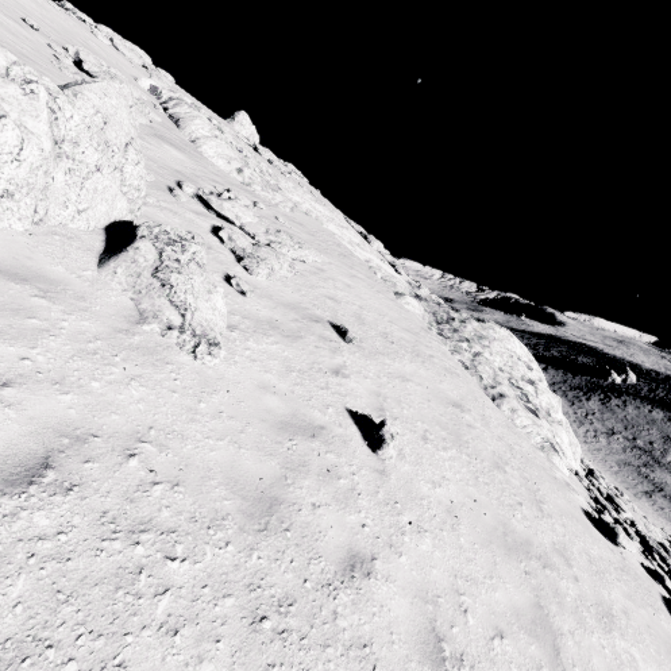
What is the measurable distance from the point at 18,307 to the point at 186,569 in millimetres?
3591

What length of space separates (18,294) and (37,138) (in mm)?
2442

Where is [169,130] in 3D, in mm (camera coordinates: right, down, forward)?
(-6767, -8440, 17483)

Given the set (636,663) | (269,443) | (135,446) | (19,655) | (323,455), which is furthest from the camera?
(636,663)

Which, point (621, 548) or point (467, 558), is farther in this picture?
point (621, 548)

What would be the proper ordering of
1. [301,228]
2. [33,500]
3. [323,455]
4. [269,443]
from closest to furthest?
[33,500]
[269,443]
[323,455]
[301,228]

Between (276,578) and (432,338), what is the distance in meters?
12.9

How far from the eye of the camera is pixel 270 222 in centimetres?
1533

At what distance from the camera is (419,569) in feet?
18.1

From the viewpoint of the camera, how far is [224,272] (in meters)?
9.48

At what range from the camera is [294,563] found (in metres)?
4.52

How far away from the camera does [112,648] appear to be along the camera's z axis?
124 inches

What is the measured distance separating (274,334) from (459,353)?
1014 cm

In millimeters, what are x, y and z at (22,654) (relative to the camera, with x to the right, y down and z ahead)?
(-1901, 1930, 2886)

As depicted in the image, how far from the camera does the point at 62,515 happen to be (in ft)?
12.0

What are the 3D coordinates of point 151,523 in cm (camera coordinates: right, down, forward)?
(-160, 164, 402)

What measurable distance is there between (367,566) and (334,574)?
540 mm

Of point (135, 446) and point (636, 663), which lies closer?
point (135, 446)

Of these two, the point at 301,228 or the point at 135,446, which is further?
the point at 301,228

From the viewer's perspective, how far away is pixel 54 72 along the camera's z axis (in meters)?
13.4

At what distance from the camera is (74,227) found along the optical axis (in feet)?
23.9

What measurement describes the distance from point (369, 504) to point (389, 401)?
129 inches

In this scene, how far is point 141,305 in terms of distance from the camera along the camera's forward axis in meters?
6.52
